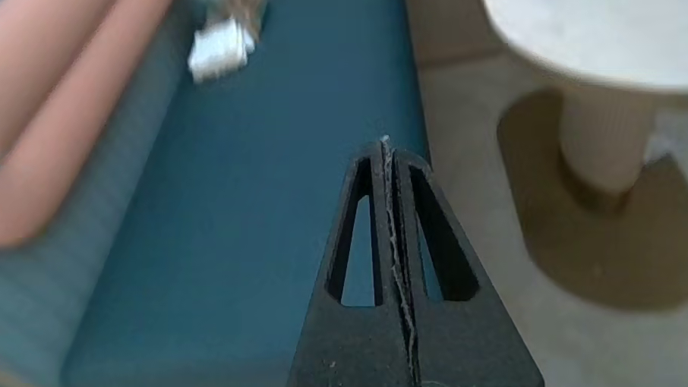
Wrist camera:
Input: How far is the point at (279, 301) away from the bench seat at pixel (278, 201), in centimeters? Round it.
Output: 18 cm
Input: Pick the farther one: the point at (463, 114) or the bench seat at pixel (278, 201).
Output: the point at (463, 114)
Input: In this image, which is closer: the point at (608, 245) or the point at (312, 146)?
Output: the point at (312, 146)
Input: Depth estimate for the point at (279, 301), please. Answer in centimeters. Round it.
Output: 64 cm
